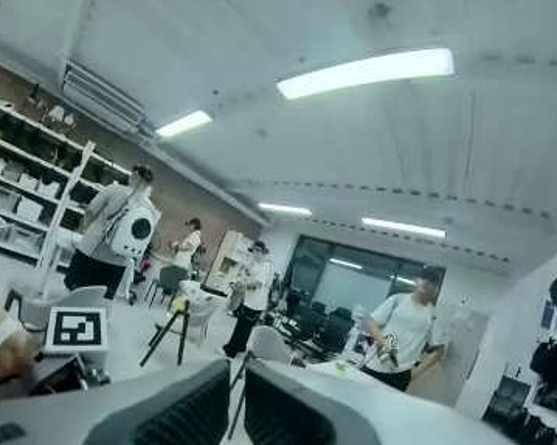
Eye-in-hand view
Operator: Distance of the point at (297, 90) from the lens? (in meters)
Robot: ~1.70 m
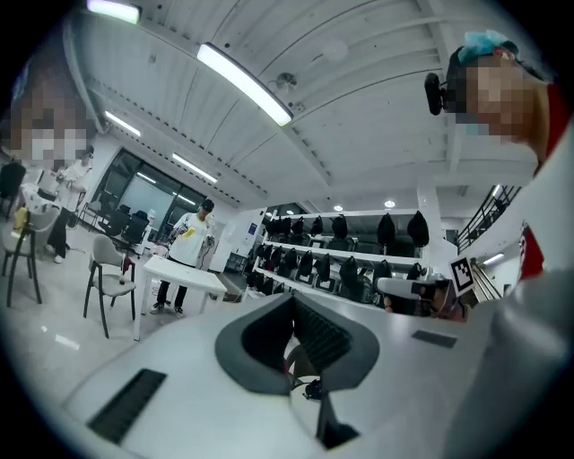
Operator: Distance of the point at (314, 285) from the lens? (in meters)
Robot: ~1.51 m
